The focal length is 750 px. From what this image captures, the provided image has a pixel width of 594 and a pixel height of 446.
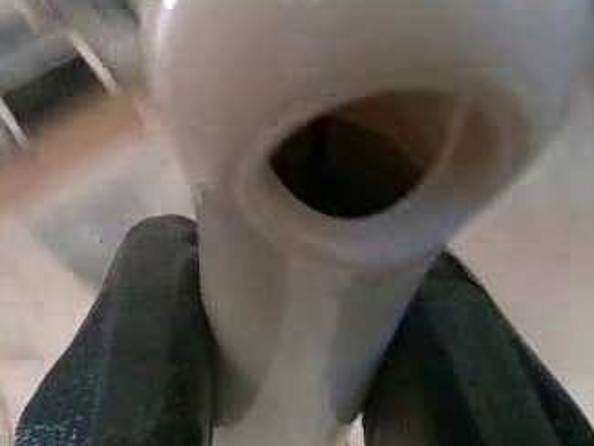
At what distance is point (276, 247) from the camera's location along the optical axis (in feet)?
0.206

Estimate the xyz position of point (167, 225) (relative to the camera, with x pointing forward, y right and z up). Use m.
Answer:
(0.084, -0.015, 0.000)

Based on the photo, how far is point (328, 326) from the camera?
7.0cm

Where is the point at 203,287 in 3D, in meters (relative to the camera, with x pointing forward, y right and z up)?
(0.073, -0.009, -0.006)

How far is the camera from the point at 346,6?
0.061 meters

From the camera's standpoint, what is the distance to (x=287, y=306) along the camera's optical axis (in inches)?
2.65

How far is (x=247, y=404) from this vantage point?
0.269ft

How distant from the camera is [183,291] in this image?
0.073 meters

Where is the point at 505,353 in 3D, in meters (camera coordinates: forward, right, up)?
(0.069, 0.019, -0.012)

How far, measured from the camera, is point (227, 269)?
2.66 inches

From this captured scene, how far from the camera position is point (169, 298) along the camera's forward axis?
2.81 inches

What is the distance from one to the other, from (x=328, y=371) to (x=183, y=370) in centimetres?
1.7

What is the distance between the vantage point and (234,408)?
84mm
